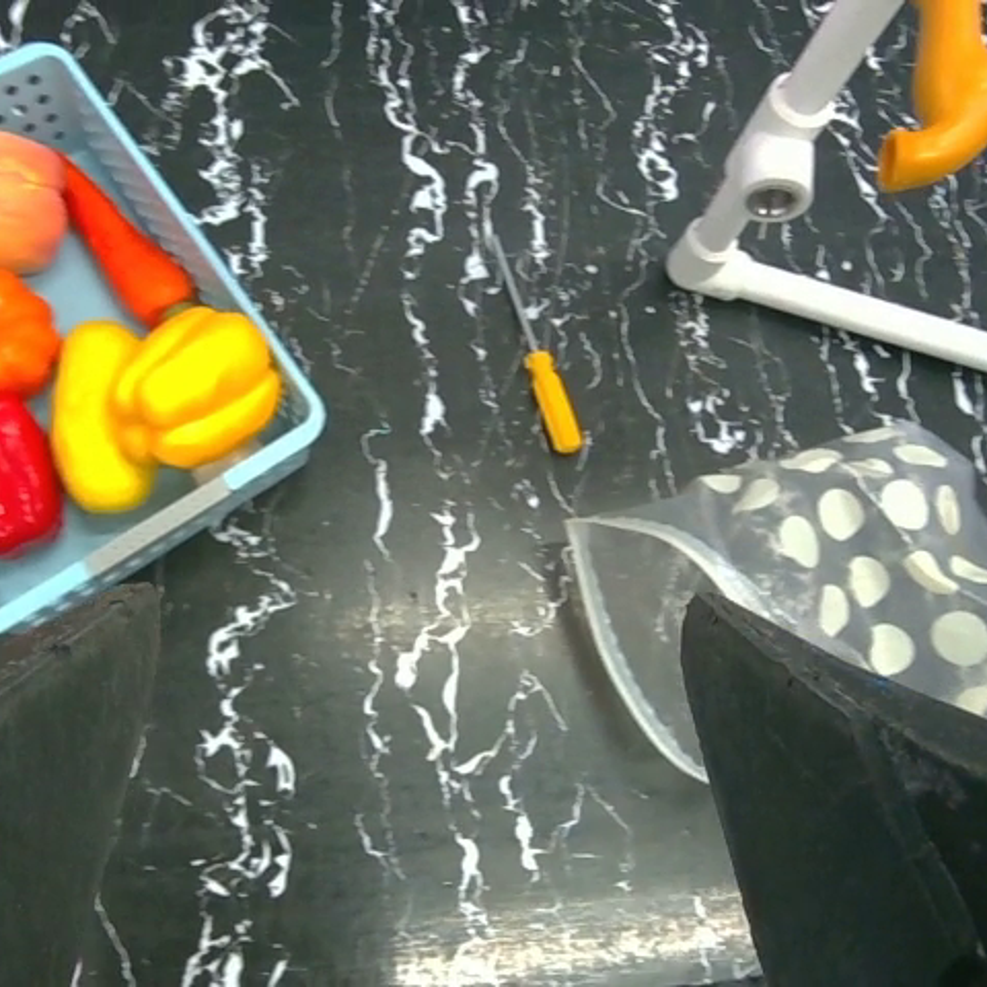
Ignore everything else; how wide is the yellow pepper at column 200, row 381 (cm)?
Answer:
8.4 cm.
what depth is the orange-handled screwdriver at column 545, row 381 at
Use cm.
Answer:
56.3 cm.
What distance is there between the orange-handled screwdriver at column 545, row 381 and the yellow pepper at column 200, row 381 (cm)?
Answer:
22.4 cm.
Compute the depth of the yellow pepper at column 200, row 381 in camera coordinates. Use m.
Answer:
0.439 m.
